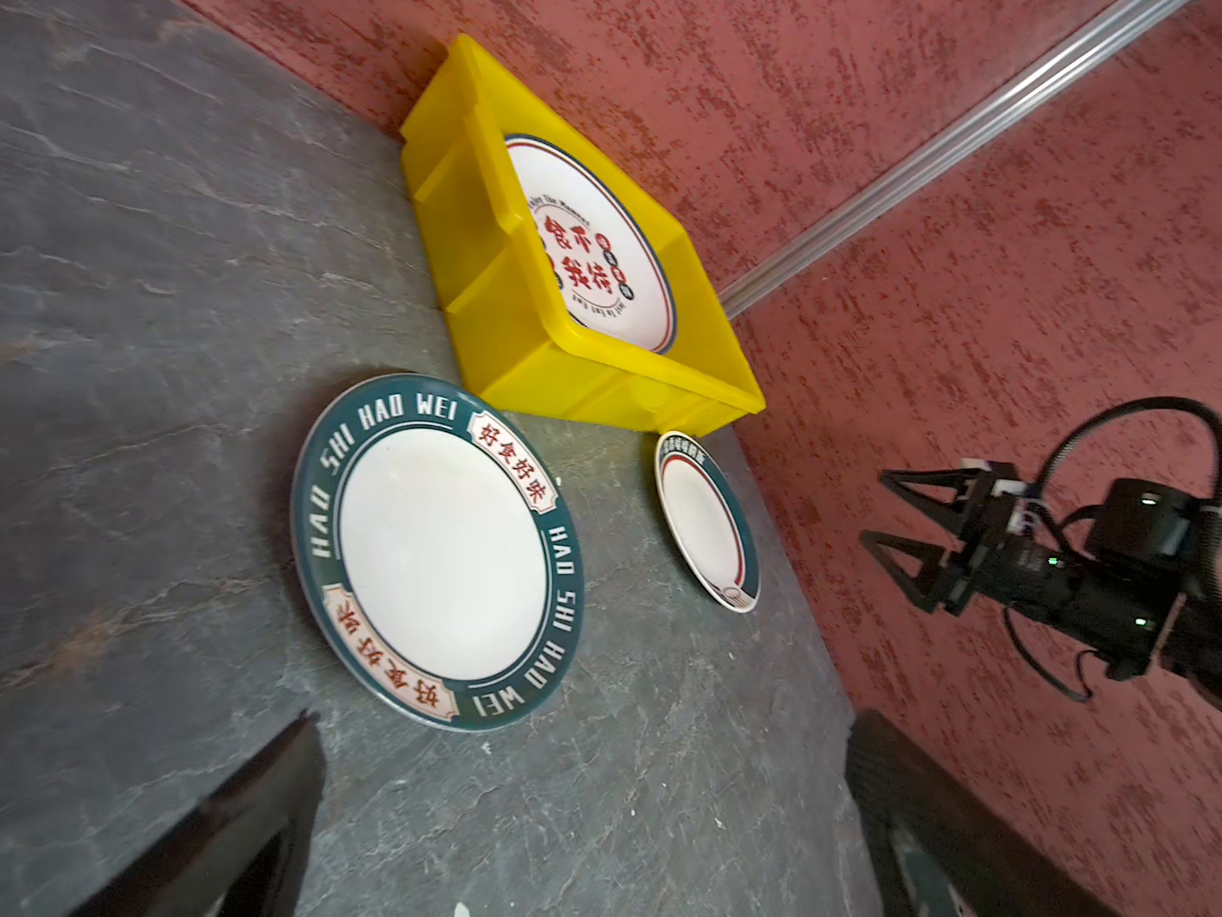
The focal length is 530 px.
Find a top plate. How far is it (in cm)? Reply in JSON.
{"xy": [430, 516], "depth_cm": 29.2}
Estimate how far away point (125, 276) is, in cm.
23.2
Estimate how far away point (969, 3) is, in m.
0.546
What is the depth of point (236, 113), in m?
0.322
